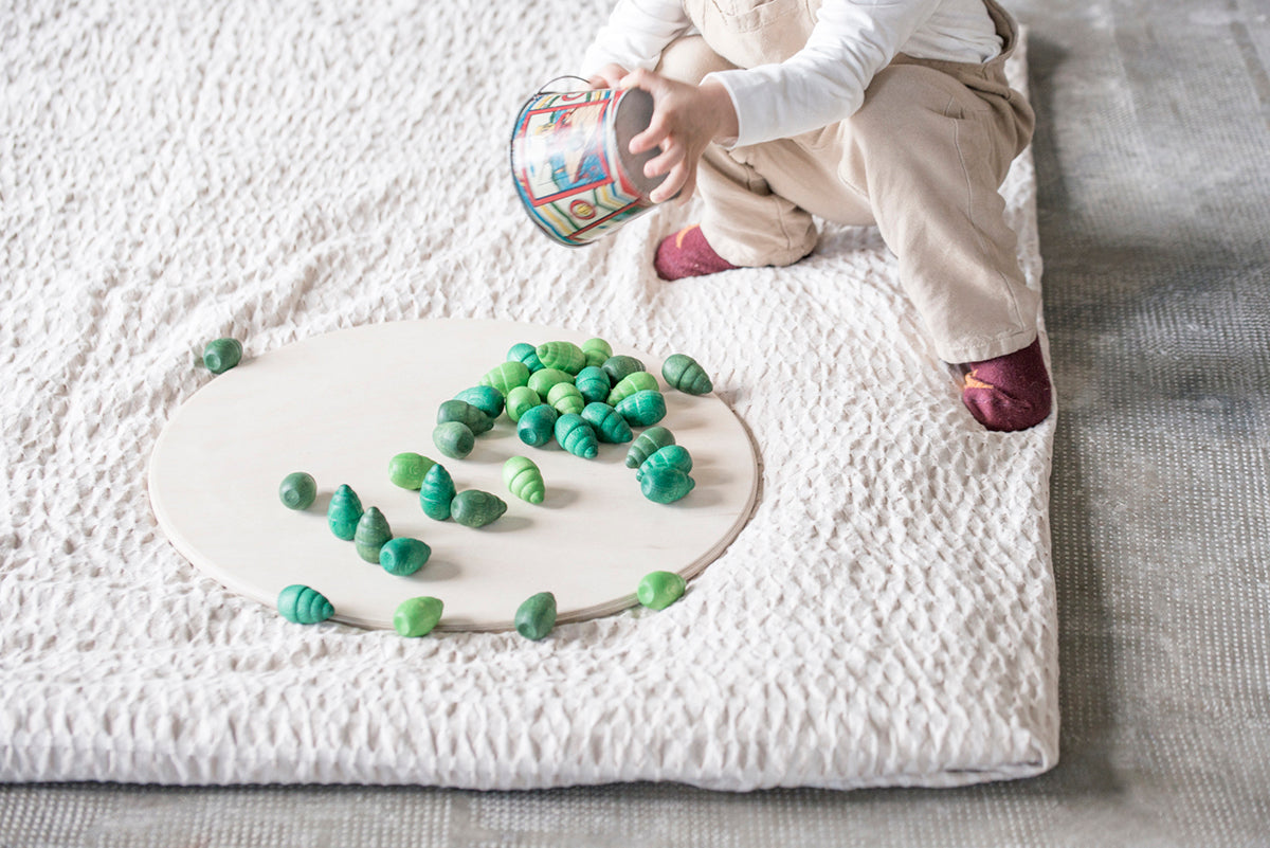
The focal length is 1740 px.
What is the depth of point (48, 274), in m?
1.329
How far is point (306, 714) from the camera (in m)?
0.948
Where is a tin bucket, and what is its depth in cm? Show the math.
Pixel: (582, 161)
Opposite edges: (570, 247), (584, 80)
Size in the image = sqrt((584 - 570)^2 + (247 - 80)^2) = 168 px
True size: about 9.9 cm
Depth = focal length * true size / size in the image = 1740 * 9.9 / 168 = 102.5 cm
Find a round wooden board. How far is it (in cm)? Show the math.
Pixel: (394, 415)
Opposite edges: (155, 456), (749, 511)
Size in the image = sqrt((749 - 155)^2 + (511 - 456)^2) = 597 px
True size: about 37.7 cm
Depth = focal length * true size / size in the image = 1740 * 37.7 / 597 = 109.9 cm
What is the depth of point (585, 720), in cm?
94.4
